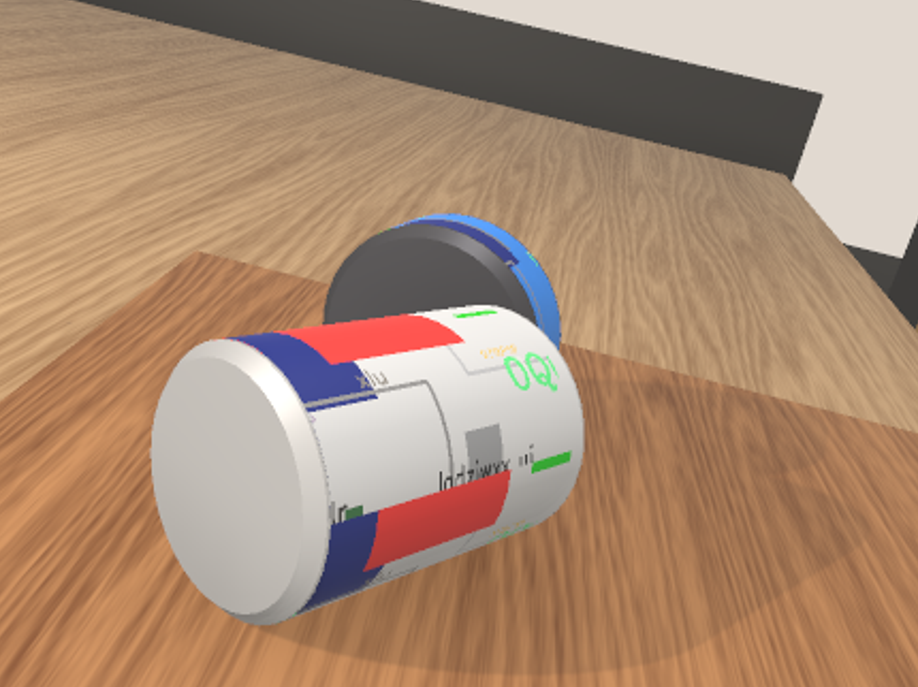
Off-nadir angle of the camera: 70 degrees
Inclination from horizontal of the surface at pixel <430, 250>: 89 degrees
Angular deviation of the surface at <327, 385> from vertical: 66 degrees
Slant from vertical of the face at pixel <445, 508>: 4 degrees
